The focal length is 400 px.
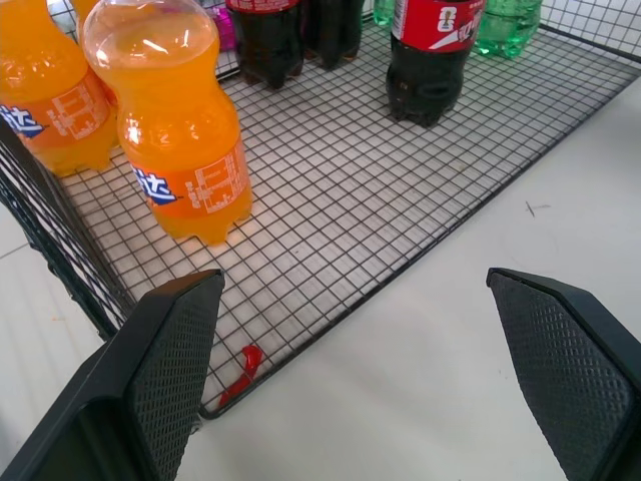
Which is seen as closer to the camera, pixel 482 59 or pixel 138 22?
pixel 138 22

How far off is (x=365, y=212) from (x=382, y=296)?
0.065m

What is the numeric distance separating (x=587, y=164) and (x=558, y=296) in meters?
0.270

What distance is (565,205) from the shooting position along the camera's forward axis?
0.872ft

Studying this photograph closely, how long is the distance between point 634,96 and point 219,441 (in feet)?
1.392

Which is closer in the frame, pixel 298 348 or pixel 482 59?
pixel 298 348

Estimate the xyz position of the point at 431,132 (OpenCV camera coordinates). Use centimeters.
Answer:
(9.0, -8.8, 31.7)

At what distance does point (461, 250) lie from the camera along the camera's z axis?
24.4cm

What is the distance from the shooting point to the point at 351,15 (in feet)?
1.102

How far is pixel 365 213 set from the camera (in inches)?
10.43

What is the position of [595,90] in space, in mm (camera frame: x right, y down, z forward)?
(248, -136, 351)

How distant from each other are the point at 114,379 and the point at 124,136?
0.533 feet

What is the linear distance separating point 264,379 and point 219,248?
91 mm

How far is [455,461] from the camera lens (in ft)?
0.564

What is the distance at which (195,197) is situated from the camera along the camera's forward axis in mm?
212

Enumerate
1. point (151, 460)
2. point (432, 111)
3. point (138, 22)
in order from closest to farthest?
1. point (151, 460)
2. point (138, 22)
3. point (432, 111)

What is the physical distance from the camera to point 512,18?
13.91 inches

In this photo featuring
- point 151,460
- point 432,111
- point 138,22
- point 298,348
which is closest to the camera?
point 151,460

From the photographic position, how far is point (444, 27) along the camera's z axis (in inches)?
10.07

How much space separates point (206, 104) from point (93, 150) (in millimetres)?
134

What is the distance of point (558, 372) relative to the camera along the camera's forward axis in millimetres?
75

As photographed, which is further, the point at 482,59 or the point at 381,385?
the point at 482,59

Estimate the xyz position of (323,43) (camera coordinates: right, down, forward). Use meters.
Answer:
(0.003, -0.177, 0.351)
